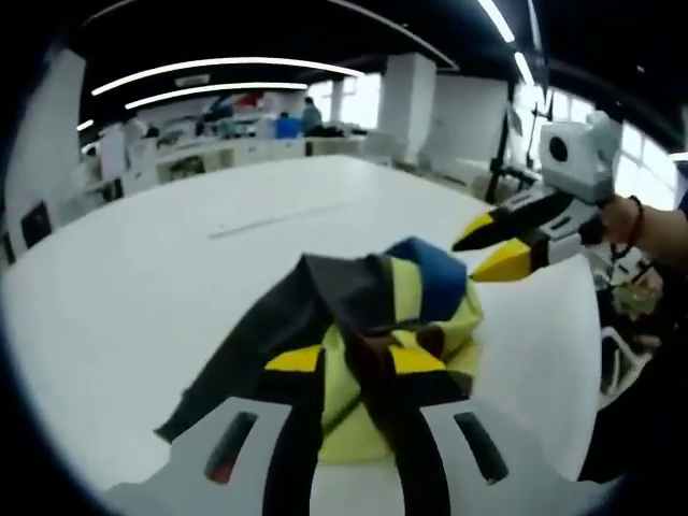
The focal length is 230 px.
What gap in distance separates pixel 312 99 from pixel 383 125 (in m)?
1.636

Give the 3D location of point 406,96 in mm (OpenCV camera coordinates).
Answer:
(1015, -2918, 3470)

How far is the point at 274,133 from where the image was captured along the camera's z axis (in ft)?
7.631

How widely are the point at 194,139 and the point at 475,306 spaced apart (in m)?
5.895

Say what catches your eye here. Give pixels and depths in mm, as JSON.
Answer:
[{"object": "large white table", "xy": [161, 268], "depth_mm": 246}]

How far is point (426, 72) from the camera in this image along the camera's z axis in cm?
327.2

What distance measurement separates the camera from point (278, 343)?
0.552ft

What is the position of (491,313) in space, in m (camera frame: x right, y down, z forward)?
(0.166, 0.073, 0.230)

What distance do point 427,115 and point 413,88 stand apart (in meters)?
0.641

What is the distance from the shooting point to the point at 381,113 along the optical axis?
4.073m

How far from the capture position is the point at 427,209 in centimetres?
51.4

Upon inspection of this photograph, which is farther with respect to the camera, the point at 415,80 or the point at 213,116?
the point at 213,116

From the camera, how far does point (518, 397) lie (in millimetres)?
133

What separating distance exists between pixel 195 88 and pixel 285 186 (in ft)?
20.296

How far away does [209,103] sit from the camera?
13.161ft

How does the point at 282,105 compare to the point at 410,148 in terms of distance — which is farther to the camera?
the point at 282,105

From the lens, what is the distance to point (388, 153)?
2.493 metres

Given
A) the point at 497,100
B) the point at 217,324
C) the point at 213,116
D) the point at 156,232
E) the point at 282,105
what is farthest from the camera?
the point at 282,105
